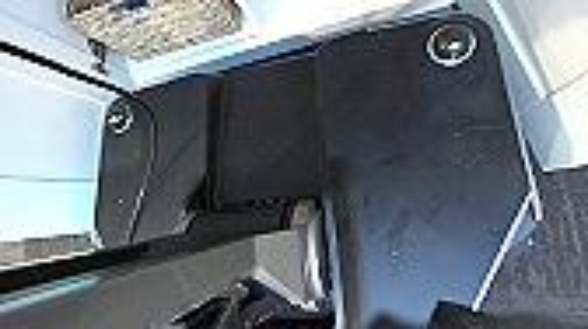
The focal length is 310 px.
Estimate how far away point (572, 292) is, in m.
0.539
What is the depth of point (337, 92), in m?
0.431
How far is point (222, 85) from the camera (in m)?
0.536
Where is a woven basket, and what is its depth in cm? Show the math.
Position in the image: (145, 29)
Endpoints: (78, 29), (236, 29)
Size in pixels = 236 − 78 = 158 px
Physical size ≈ 31.9 cm
Distance from the camera = focal length × physical size ÷ size in pixels = 310 × 31.9 ÷ 158 = 62.6 cm
